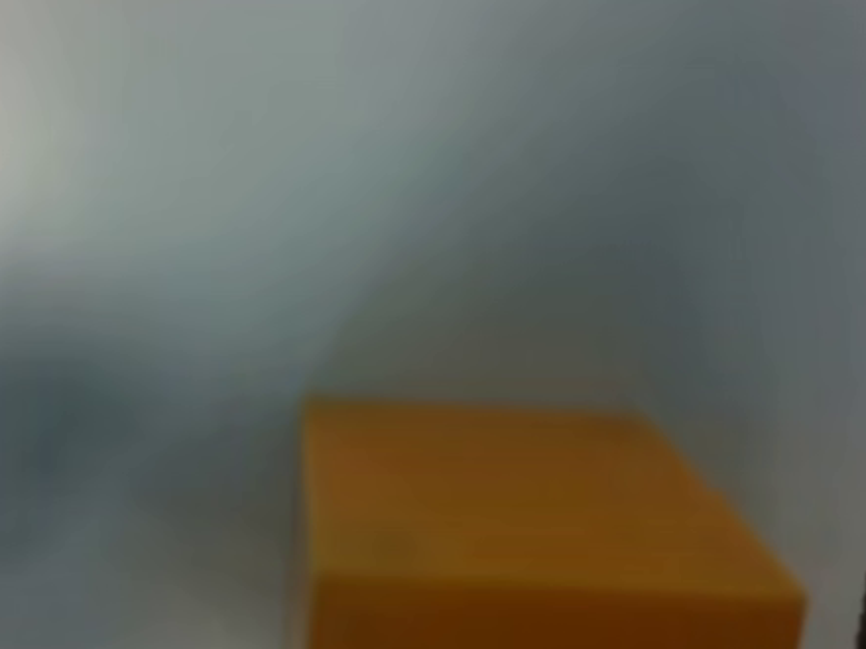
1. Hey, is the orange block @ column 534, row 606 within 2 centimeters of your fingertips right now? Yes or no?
no
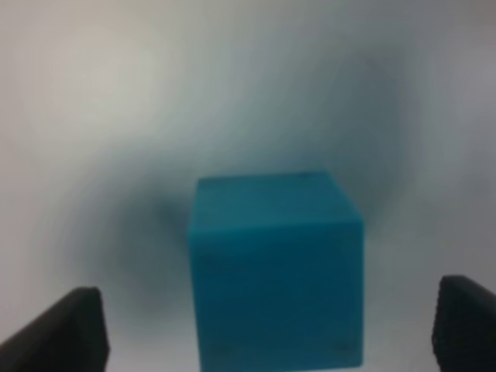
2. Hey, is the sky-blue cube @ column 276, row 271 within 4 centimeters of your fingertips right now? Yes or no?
yes
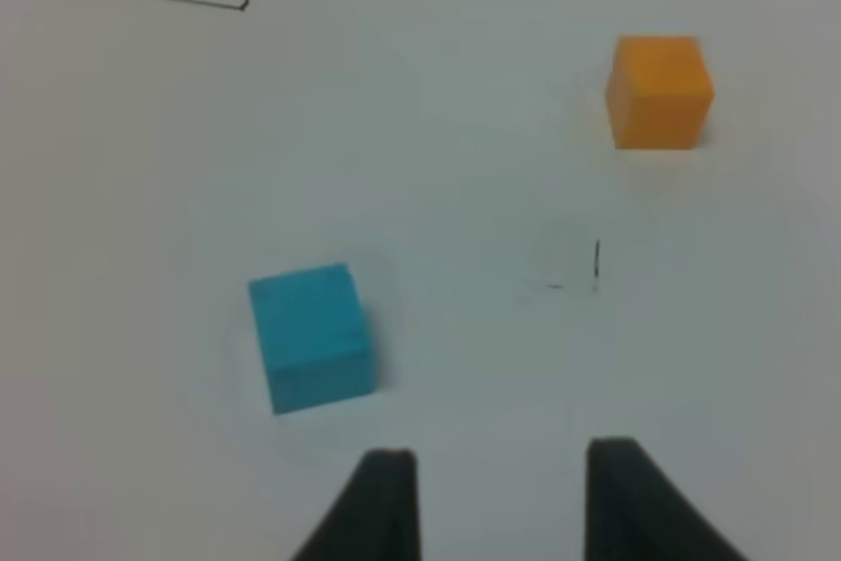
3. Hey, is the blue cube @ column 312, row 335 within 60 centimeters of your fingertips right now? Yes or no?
yes
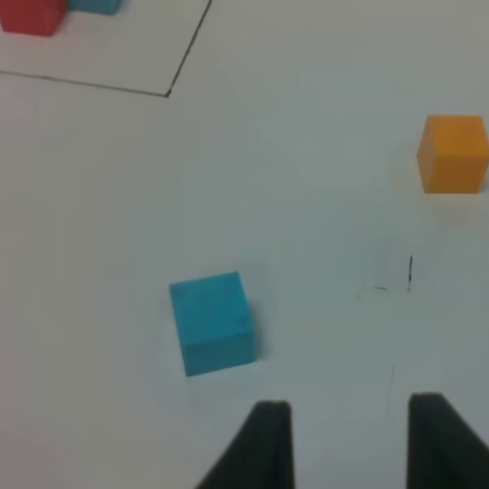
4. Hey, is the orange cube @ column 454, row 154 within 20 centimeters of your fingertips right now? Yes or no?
no
